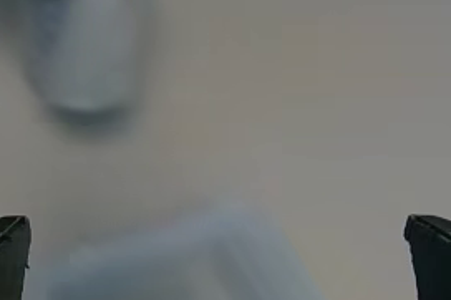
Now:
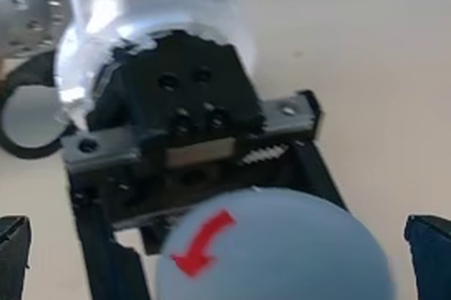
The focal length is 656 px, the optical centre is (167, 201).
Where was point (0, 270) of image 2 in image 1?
on the gripper
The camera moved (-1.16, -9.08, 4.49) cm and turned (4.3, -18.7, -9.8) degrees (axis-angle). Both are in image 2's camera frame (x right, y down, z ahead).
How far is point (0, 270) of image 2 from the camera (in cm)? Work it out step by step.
Match in image 1: it moves with the camera, so can't triangulate
Depth ≈ 10.8 cm
